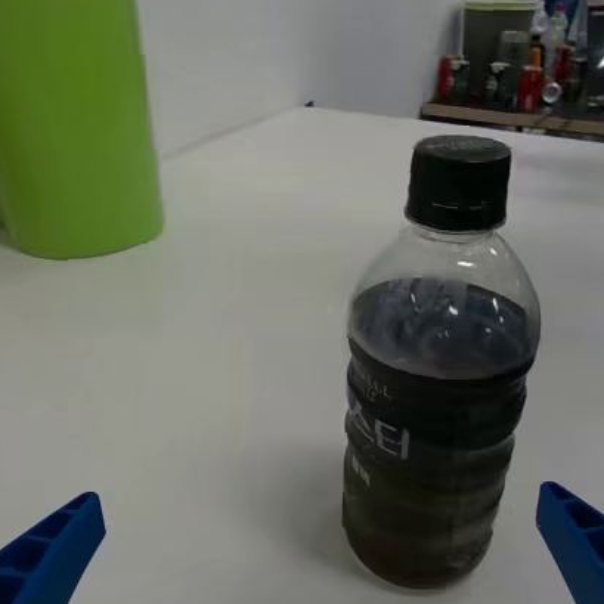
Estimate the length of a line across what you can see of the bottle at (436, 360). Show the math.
Physical size: about 6.1 cm
Edges: (352, 358), (530, 364)
Apparent size = sqrt((530 - 352)^2 + (364 - 358)^2) = 178 px
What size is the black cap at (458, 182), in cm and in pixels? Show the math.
Physical size: about 2.9 cm
Edges: (411, 178), (507, 188)
Apparent size = sqrt((507 - 411)^2 + (188 - 178)^2) = 97 px
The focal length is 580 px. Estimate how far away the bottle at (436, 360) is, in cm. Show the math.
Depth = focal length * physical size / apparent size = 580 * 6.1 / 178 = 19.9 cm
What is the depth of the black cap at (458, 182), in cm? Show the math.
Depth = focal length * physical size / apparent size = 580 * 2.9 / 97 = 17.3 cm
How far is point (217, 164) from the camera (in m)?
0.77
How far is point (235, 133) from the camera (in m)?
0.90
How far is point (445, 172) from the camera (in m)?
0.17
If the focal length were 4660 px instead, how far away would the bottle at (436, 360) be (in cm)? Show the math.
Depth = focal length * physical size / apparent size = 4660 * 6.1 / 178 = 159.7 cm
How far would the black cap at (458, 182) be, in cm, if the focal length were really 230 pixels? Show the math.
Depth = focal length * physical size / apparent size = 230 * 2.9 / 97 = 6.9 cm
